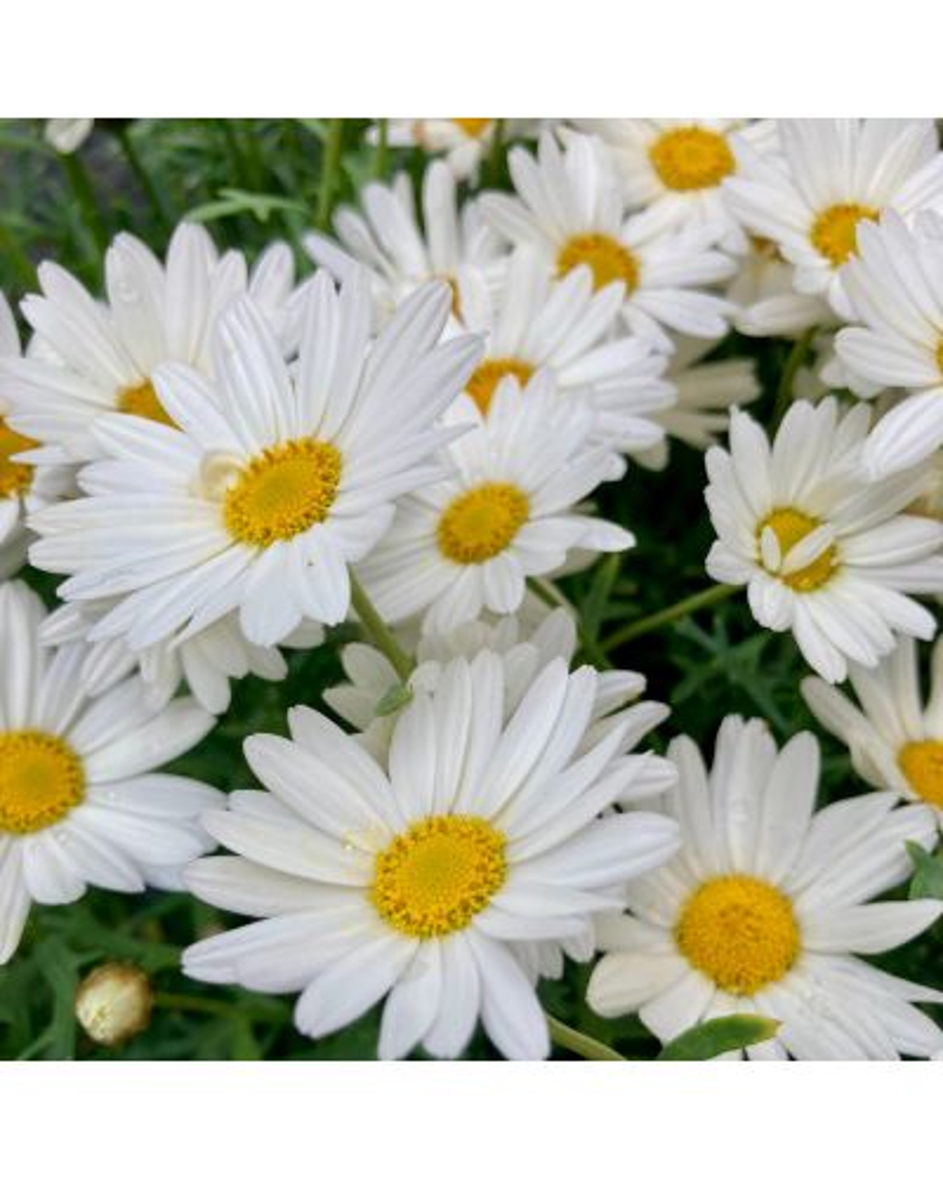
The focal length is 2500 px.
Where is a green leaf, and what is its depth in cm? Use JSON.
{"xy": [720, 1038], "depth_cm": 25.8}
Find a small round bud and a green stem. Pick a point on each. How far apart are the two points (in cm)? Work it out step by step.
Small round bud: at (114, 1003), depth ≈ 28.3 cm
Green stem: at (670, 614), depth ≈ 31.7 cm
Difference across the image ≈ 7.9 cm
Depth difference = 31.7 − 28.3 = 3.4 cm
Distance = √(difference across the image² + depth difference²) = √(7.9² + 3.4²) = 8.6 cm
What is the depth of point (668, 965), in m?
0.292
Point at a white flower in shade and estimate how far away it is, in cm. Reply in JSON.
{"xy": [425, 859], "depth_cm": 27.2}
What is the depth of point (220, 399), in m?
0.295
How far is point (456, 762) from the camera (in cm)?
27.6
